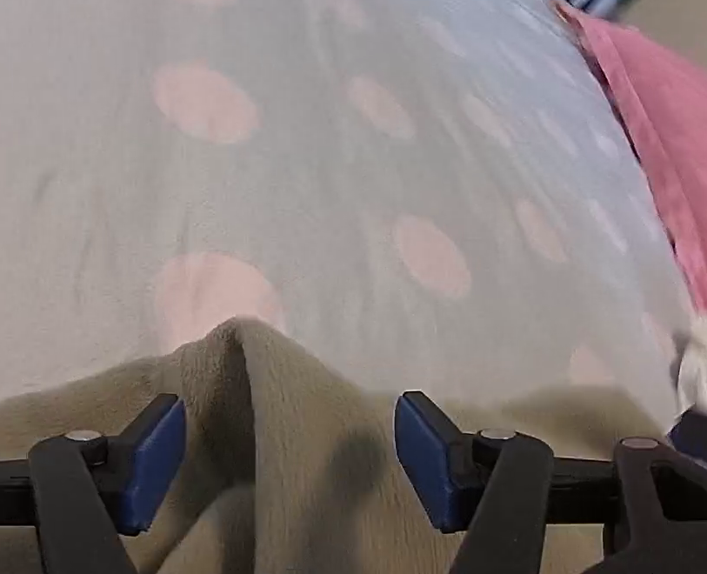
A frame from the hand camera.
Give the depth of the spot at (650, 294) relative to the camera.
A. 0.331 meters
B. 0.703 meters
B. 0.703 meters
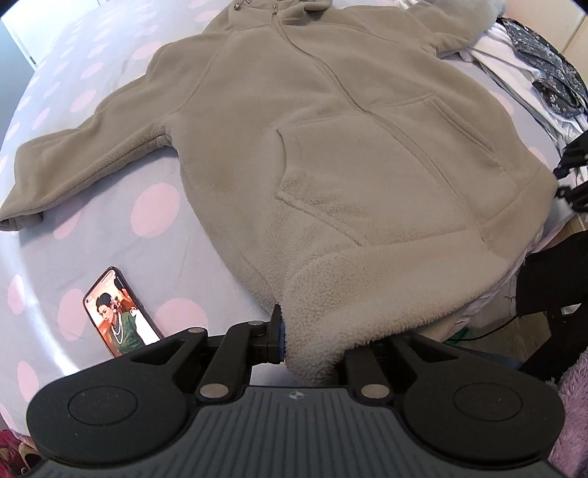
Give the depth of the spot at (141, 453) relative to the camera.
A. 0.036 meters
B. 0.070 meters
A. 0.036 meters
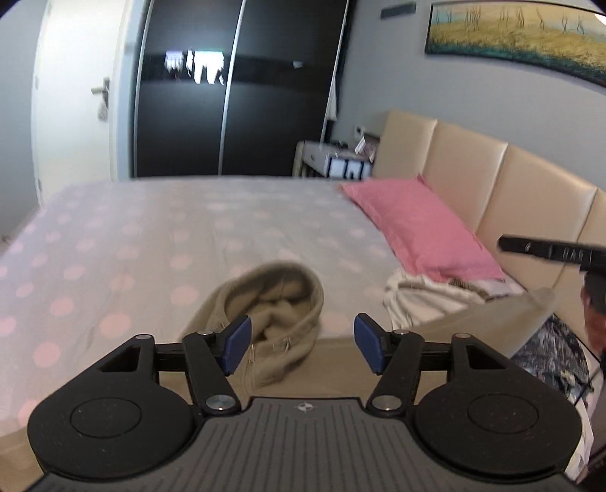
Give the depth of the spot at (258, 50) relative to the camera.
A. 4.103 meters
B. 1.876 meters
B. 1.876 meters
